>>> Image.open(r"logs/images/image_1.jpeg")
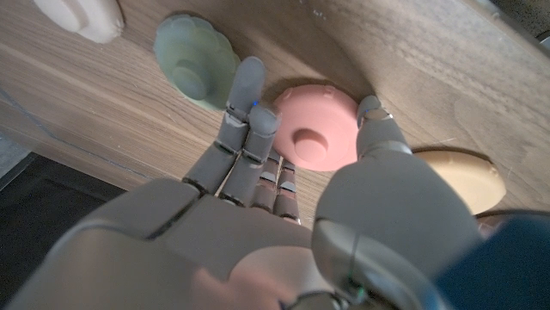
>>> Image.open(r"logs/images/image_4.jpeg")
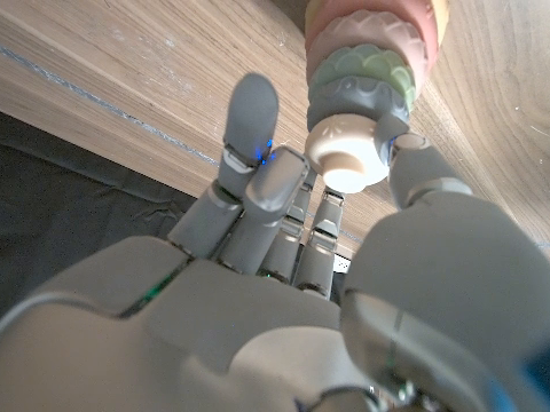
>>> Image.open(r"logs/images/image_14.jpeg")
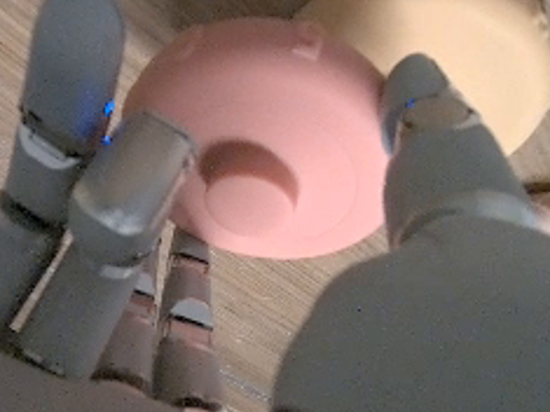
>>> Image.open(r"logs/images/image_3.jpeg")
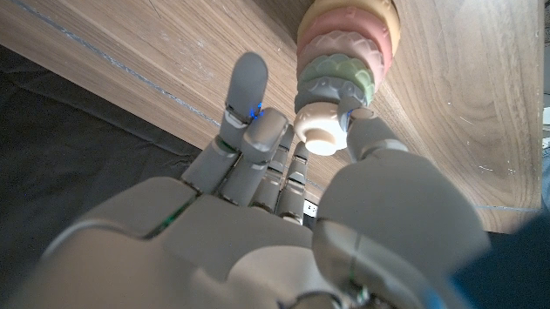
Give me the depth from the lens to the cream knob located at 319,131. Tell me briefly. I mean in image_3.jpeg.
Close to 13.6 centimeters.
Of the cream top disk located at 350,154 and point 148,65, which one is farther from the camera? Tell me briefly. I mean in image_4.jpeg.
Probably point 148,65.
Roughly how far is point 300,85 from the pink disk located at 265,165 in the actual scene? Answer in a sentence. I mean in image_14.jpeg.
That's roughly 2.0 centimeters.
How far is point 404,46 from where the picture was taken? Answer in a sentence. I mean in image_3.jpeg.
Point 404,46 sits about 18.6 centimeters away.
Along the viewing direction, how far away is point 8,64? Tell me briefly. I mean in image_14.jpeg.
Roughly 25.0 centimeters.
